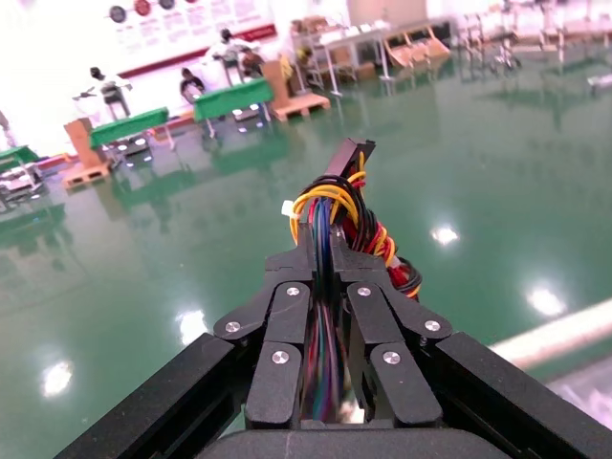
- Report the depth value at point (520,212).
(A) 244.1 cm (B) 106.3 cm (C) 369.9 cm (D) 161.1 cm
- (A)
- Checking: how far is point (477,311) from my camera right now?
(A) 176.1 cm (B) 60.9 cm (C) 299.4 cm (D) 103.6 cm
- (A)
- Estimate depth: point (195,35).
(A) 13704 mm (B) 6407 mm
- (B)
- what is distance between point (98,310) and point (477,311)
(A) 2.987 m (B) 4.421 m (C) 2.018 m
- (C)
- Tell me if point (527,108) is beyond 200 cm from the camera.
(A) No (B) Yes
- (B)
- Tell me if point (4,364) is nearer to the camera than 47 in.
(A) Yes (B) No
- (B)
